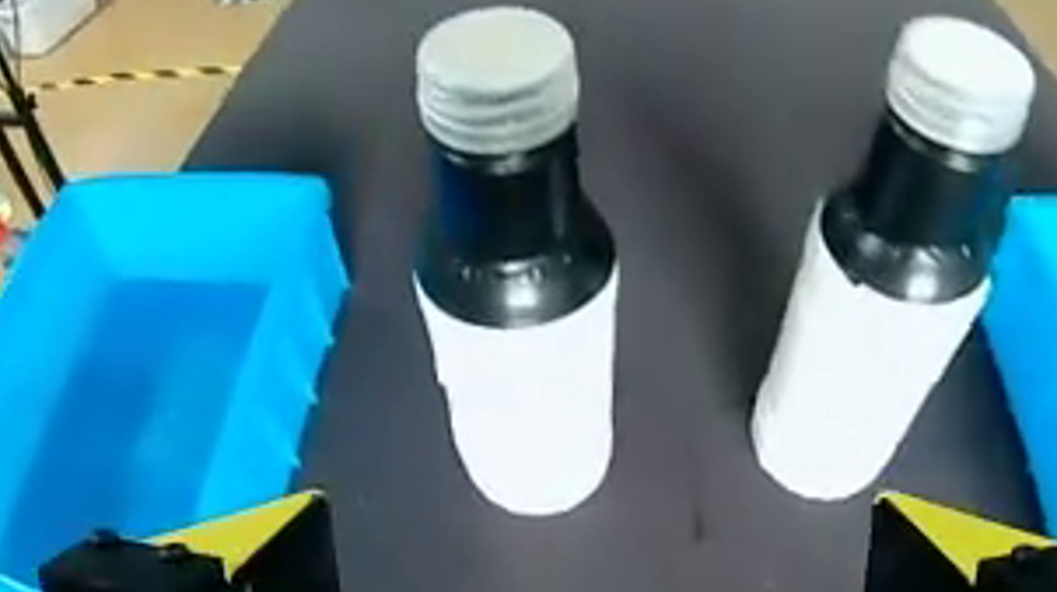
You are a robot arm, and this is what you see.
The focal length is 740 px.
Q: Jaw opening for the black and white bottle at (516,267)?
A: 5.6 centimetres
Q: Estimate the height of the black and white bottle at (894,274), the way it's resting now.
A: 19.6 centimetres
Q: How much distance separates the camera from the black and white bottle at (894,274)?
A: 21.2 centimetres
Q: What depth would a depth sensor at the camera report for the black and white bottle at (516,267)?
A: 19.7 centimetres
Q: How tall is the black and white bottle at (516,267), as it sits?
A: 19.7 centimetres
